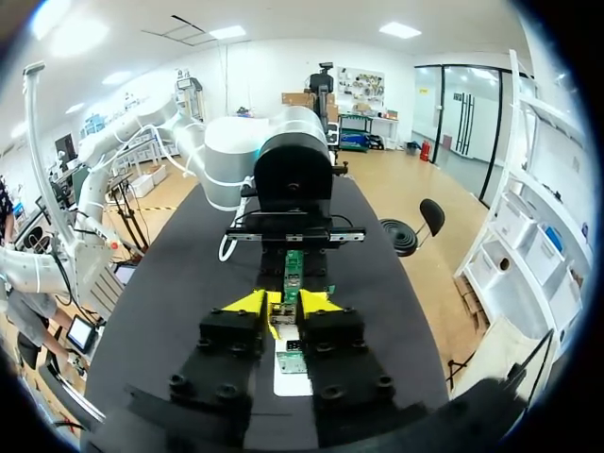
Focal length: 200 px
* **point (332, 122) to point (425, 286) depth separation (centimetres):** 169.5
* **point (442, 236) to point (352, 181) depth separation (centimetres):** 72.6
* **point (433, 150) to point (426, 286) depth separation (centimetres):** 213.9
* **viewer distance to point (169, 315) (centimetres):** 31.7
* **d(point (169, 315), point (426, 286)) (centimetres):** 147.7
